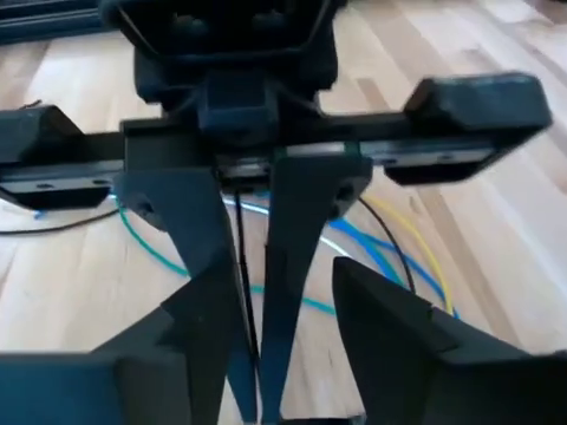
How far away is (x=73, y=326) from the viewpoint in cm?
19.8

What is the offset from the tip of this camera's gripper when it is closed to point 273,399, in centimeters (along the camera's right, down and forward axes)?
(-0.4, 3.9, 0.5)

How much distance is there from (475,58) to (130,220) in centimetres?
33.4

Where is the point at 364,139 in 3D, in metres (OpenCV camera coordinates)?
(0.026, -0.023, 0.125)

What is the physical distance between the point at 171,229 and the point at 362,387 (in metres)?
0.065

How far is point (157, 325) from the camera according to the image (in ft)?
0.208

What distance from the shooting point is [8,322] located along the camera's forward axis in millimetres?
199

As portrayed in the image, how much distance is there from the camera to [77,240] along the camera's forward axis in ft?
0.773

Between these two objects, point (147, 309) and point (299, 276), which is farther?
point (147, 309)

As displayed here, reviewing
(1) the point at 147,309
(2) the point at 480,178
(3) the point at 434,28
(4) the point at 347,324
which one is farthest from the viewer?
(3) the point at 434,28

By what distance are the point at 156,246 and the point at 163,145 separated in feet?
0.446

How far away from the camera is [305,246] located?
113 millimetres

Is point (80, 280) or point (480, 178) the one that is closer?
point (80, 280)

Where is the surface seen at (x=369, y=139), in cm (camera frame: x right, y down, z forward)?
(2.7, -2.3, 12.6)

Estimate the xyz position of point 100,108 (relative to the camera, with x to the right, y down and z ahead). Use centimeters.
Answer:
(-16.3, -9.4, 32.7)

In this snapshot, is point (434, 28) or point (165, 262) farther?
point (434, 28)

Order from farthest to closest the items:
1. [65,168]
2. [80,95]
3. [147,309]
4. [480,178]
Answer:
[80,95] → [480,178] → [147,309] → [65,168]

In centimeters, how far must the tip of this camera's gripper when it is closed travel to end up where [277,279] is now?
0.5

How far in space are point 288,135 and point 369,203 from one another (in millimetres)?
144

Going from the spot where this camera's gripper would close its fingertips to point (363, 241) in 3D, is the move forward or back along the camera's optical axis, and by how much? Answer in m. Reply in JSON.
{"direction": "forward", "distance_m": 0.123}

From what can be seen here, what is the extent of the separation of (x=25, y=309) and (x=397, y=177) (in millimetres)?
209

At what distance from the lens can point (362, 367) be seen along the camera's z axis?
88 millimetres

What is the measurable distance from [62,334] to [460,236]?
0.764 feet

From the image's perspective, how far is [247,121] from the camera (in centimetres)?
10.9

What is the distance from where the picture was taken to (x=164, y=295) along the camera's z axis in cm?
21.1

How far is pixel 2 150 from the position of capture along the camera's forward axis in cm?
10.3

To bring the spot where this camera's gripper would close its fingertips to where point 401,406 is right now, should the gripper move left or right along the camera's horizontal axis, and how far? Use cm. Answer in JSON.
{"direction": "right", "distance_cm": 2.0}
